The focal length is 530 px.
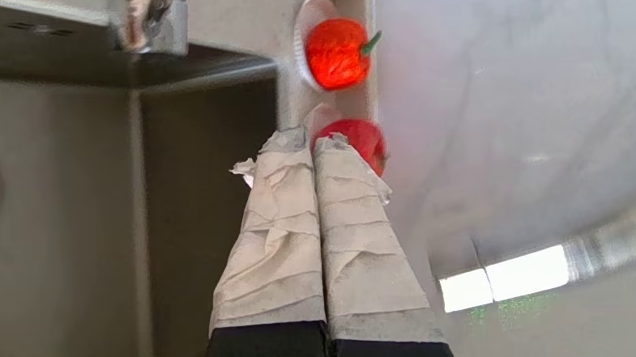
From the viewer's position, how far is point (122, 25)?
287mm

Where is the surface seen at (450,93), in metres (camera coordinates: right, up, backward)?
(0.142, 0.094, -0.590)

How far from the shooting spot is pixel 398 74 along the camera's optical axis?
0.615 metres

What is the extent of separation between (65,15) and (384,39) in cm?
39.3

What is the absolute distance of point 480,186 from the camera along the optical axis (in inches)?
23.01

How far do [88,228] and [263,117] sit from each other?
0.262m

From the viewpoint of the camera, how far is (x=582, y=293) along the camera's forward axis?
0.549 m

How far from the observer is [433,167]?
1.985ft

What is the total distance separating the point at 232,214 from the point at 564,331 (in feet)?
1.224

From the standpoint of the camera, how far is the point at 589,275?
1.790ft

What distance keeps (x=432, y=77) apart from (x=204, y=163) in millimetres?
286

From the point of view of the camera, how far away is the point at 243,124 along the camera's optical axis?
0.597 m

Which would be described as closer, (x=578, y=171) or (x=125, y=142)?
(x=578, y=171)

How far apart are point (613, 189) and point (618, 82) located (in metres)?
0.102

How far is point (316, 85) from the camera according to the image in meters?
0.574

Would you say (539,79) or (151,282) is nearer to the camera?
(539,79)

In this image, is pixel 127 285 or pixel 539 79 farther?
pixel 127 285

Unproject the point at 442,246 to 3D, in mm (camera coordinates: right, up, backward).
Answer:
(137, -76, -609)

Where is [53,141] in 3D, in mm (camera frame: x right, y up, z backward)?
(-309, 44, -574)

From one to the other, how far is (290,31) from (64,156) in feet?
0.998

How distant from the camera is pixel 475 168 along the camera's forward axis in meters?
0.585
